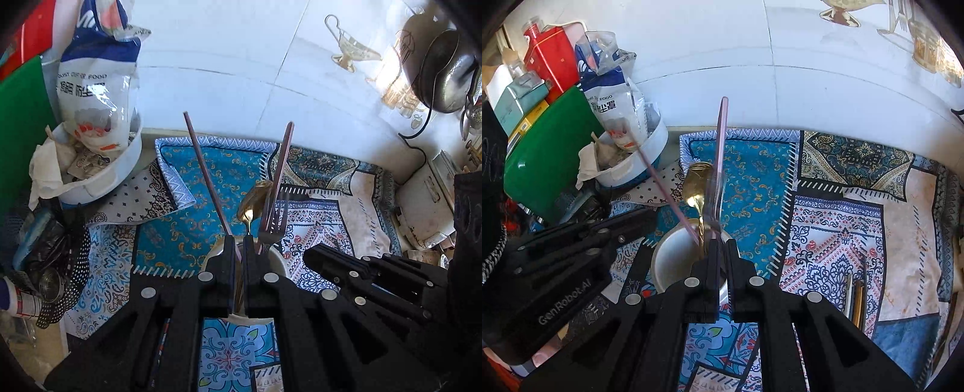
Please determine whether the white cup at pixel x=670, y=262 is closer to the camera than the steel fork at pixel x=712, y=199. Yes or no?
=> No
Which is the more faraway one, the gold spoon at pixel x=694, y=184 or point x=869, y=232? Tell me briefly.
=> I think point x=869, y=232.
How far is point x=832, y=86 from where the picture was taken? Round it. Tell me briefly.
=> Somewhere near 20 centimeters.
Depth of point x=828, y=229 from the viewer? Round it. Tell me briefly.
=> Estimated at 24 centimeters.
Is point x=717, y=93 more distant from the camera than 10 centimeters? Yes or no?
=> Yes
Point x=862, y=173 is how far from the camera? Round it. Tell me briefly.
=> It's roughly 27 centimeters from the lens.
How far is point x=871, y=221 from the gold spoon at pixel x=694, y=184? Round it. Tell me briefly.
=> They're about 28 centimeters apart.
